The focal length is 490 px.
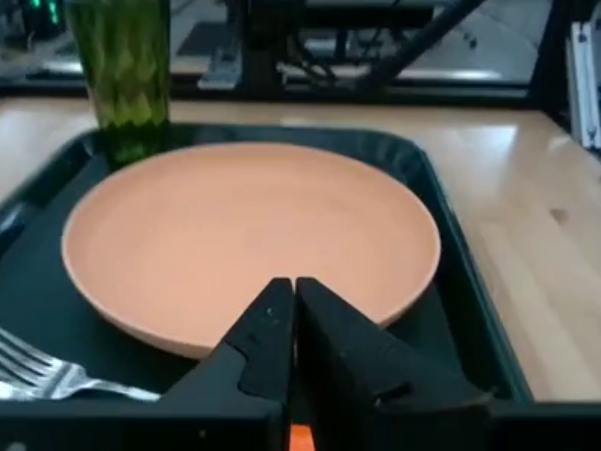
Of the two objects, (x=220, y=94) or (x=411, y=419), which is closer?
(x=411, y=419)

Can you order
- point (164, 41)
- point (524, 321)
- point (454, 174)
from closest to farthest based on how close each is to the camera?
1. point (524, 321)
2. point (164, 41)
3. point (454, 174)

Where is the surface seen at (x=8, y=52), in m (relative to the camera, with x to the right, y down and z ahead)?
(-2.493, -1.482, 3.910)

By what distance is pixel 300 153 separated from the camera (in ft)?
1.45

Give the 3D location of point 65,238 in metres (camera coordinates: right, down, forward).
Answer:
(-0.154, 0.009, 0.306)

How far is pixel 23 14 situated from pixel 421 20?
443.7 cm

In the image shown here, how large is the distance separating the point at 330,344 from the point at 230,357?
0.02 meters

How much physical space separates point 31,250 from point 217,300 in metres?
0.16

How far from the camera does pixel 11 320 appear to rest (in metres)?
0.29

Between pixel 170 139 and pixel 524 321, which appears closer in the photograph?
pixel 524 321

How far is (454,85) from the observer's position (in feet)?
2.21

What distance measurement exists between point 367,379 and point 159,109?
43.0cm

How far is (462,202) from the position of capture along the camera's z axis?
443 mm

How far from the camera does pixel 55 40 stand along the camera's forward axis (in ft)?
14.29

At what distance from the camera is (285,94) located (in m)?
0.65

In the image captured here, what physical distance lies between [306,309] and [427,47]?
0.59 m

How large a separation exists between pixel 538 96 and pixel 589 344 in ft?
1.38

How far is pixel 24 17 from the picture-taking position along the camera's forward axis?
4.18 meters

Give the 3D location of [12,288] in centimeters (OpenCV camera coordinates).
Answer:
(-19.7, 4.3, 31.5)

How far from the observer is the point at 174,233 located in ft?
1.22

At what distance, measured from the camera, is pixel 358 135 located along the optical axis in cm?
53.9

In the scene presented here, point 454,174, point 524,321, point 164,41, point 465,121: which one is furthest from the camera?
point 465,121

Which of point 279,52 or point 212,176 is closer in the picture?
point 212,176
